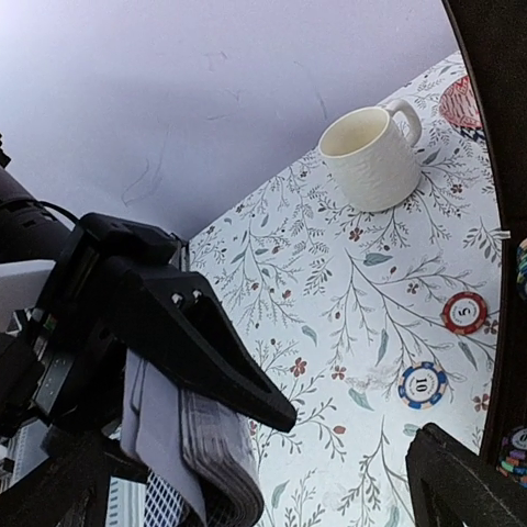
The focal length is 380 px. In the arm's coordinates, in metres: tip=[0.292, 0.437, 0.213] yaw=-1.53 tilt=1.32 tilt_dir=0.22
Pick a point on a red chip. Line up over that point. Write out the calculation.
Red chip: at (464, 312)
Where the gripper would land: (425, 507)
Gap right in the picture ≈ 0.074 m
Gap up in the picture ≈ 0.141 m
Picture right, in the arm's axes = (cos(yaw), sin(yaw)) = (cos(-1.53), sin(-1.53)) = (0.041, -0.999)
Picture up, in the arm's axes = (-sin(yaw), cos(yaw)) = (0.999, 0.041)
Move = gap right × picture right + gap up × picture up = 0.074 × (0.041, -0.999) + 0.141 × (0.999, 0.041) = (0.144, -0.068) m
Goal = tip + move = (0.292, 0.437) + (0.144, -0.068) = (0.436, 0.369) m
Distance to move = √(0.144² + (-0.068)²) = 0.159 m
Lined up already (within 0.02 m)? 0.159 ≥ 0.02, so no
